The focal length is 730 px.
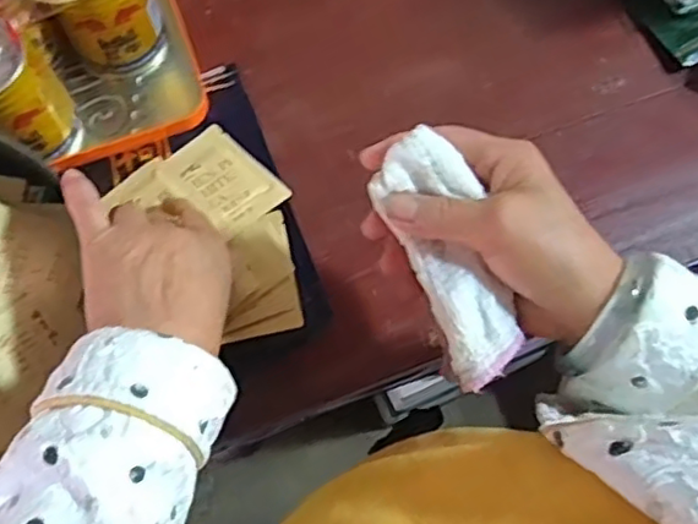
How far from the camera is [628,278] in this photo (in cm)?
31.6

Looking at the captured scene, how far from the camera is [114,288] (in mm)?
356

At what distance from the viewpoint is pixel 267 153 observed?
483 mm

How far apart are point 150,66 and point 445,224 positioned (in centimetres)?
27.9

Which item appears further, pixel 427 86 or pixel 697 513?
pixel 427 86

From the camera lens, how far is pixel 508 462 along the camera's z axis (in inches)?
11.24

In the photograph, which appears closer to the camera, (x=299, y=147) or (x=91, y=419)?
(x=91, y=419)

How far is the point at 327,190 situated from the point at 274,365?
118 millimetres

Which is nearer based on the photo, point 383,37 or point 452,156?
point 452,156

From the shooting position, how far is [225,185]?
1.532 feet

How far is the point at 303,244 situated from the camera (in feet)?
1.506

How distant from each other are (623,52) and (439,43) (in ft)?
0.408

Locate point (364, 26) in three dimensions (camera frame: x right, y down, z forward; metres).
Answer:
(0.011, -0.169, 0.529)

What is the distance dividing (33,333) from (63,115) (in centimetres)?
14.9

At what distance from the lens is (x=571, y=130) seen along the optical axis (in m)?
0.492

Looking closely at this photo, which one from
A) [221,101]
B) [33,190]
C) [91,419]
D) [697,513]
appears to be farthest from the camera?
[221,101]

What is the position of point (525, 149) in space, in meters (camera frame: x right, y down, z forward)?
(0.081, -0.051, 0.337)

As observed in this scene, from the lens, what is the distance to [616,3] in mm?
514

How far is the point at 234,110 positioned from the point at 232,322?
0.149 meters

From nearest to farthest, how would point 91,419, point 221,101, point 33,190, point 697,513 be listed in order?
point 697,513 → point 91,419 → point 33,190 → point 221,101

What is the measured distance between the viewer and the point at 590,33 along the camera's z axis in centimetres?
50.7

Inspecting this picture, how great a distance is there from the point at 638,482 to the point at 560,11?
1.263ft

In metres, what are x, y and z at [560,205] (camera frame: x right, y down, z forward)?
(0.093, -0.025, 0.324)
